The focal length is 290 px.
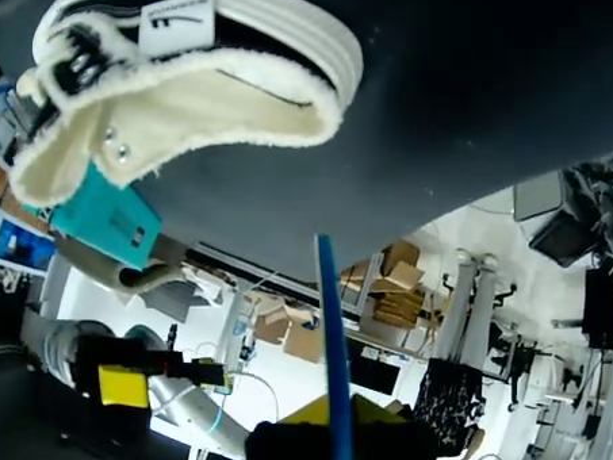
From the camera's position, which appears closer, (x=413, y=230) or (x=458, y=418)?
(x=413, y=230)

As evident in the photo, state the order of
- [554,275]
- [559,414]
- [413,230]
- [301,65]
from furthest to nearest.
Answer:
[559,414] > [554,275] > [413,230] > [301,65]

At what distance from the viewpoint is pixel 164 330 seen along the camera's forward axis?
3190mm

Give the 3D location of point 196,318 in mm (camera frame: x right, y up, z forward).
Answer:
(-1353, -1012, 3147)

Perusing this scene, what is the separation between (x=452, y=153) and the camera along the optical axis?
0.18 metres

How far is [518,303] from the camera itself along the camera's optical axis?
208.2 cm

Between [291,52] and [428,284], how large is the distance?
301.3 centimetres

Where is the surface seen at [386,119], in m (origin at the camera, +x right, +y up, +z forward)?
(0.051, 0.077, 0.179)

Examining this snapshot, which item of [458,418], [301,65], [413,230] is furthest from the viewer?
[458,418]

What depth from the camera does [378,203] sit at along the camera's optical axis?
281mm

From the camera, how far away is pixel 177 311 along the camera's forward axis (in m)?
2.95

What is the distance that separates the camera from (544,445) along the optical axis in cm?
216.7

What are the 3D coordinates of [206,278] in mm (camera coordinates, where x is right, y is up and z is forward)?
(-567, -250, 1515)

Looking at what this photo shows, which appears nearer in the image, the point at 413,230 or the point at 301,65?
the point at 301,65

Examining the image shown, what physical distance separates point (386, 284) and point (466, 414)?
3.716ft

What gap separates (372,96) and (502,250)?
1880 mm

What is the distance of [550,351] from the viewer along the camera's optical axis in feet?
8.76

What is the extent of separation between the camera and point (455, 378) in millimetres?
1354

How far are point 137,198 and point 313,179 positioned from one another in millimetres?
479

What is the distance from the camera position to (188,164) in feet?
1.15

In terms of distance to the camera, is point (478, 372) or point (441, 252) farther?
point (441, 252)

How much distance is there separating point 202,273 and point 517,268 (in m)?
2.12

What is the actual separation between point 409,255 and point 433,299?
53.11 inches
